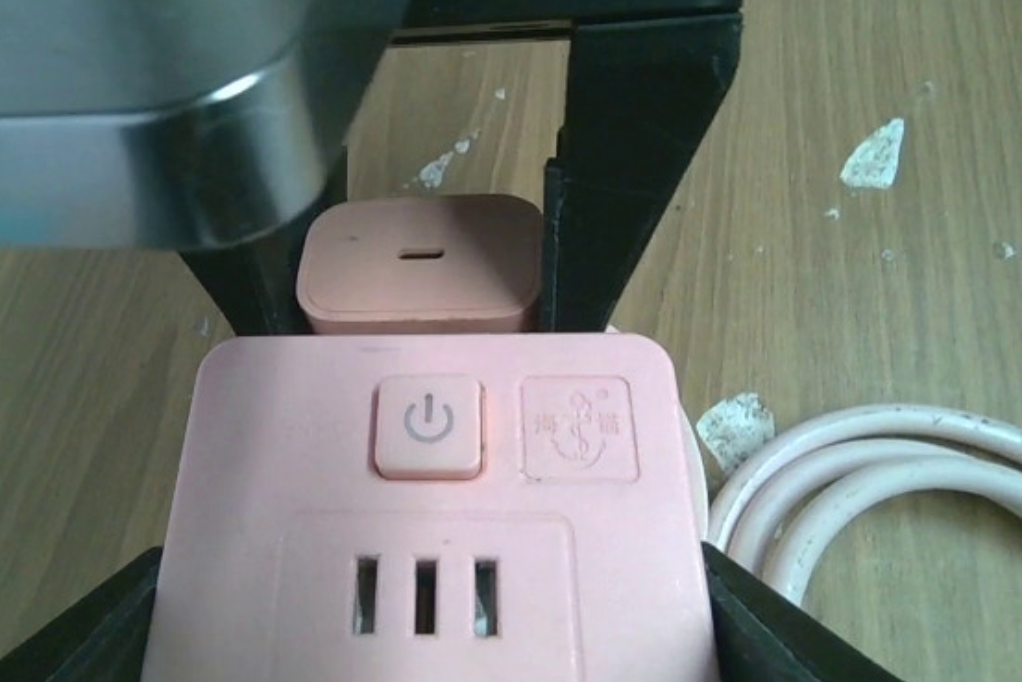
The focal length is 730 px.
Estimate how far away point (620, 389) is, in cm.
8.6
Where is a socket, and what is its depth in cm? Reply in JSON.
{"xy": [511, 614], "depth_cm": 7.4}
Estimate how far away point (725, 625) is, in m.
0.081
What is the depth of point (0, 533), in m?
0.191
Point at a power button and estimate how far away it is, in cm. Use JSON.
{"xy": [427, 414], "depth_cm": 8.3}
